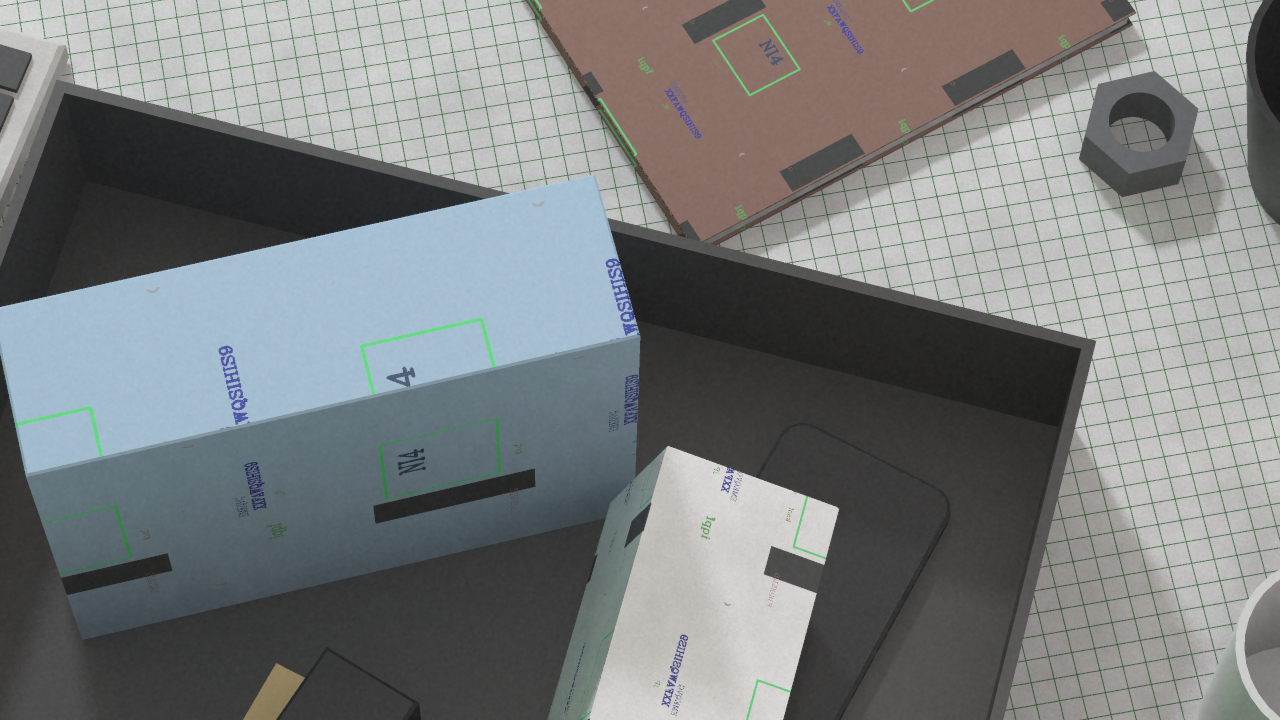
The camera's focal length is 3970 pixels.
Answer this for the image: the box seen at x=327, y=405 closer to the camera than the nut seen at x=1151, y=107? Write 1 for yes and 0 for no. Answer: 1
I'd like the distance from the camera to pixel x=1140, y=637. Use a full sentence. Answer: The camera is separated from pixel x=1140, y=637 by 1.42 m.
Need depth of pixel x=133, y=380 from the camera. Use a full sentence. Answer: Relative to the camera, pixel x=133, y=380 sits at a depth of 1.28 m.
